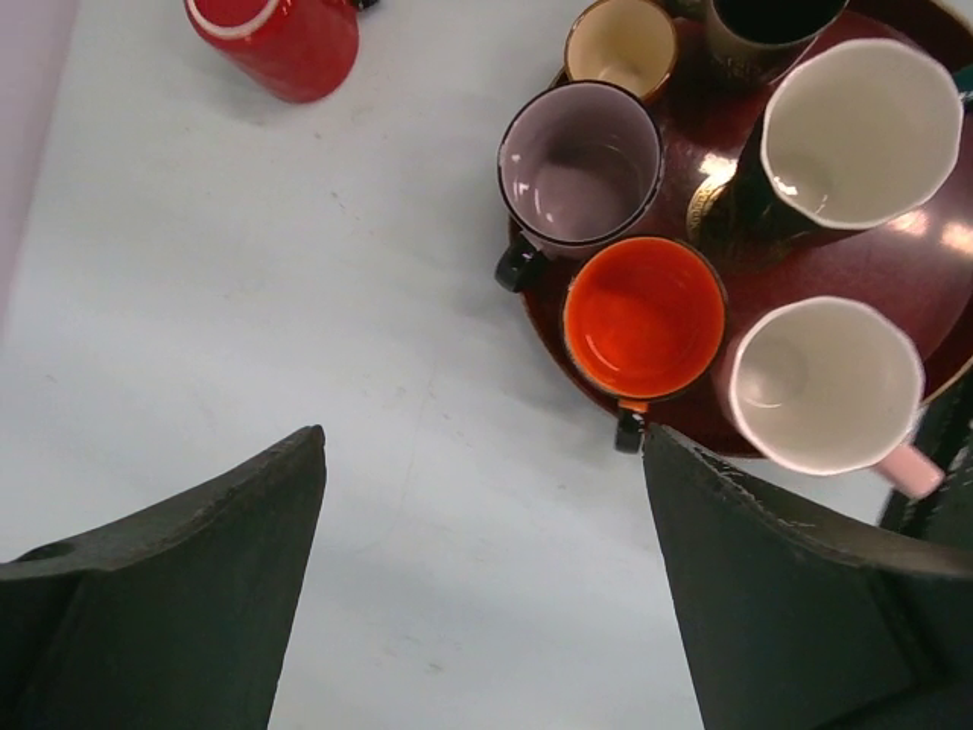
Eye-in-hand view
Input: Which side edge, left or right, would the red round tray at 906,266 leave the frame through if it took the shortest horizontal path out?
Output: right
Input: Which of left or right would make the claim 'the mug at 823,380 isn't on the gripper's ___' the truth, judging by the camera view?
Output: left
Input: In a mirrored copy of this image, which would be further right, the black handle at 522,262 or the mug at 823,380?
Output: the black handle
